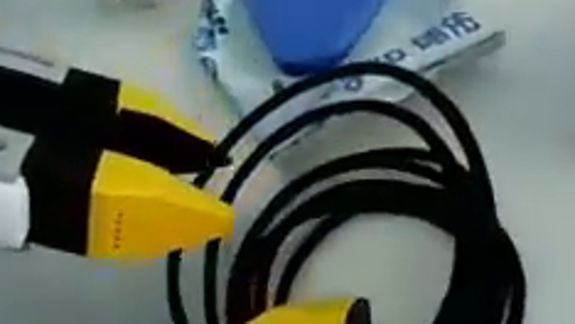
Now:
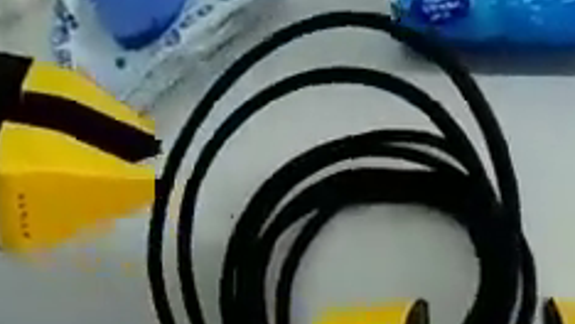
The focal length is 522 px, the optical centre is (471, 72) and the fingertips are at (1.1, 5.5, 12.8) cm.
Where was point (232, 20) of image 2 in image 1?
[430, 73]
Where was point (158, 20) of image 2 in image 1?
[329, 50]
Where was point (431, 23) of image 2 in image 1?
out of view
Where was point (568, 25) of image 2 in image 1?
out of view
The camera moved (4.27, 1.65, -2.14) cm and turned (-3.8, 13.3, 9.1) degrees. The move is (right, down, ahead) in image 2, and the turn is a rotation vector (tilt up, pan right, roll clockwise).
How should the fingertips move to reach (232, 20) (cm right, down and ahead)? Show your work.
In image 1: (430, 73)
Lens distortion: too large to triangulate
Depth by eye: about 21.5 cm
Right of the camera: about -10.7 cm
Down from the camera: about -2.3 cm
Offset = (right, down, depth) - fingertips = (-10.7, -2.3, 21.5) - (1.1, 5.5, 12.8) = (-11.8, -7.8, 8.7) cm
If I closed now, would that point be between the fingertips? no
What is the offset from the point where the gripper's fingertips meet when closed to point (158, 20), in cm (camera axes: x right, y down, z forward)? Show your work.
In image 1: (329, 50)
Lens distortion: too large to triangulate
Depth by eye: about 22.8 cm
Right of the camera: about -15.8 cm
Down from the camera: about -2.6 cm
Offset = (right, down, depth) - fingertips = (-15.8, -2.6, 22.8) - (1.1, 5.5, 12.8) = (-16.9, -8.1, 10.0) cm
If I closed now, would that point be between the fingertips? no
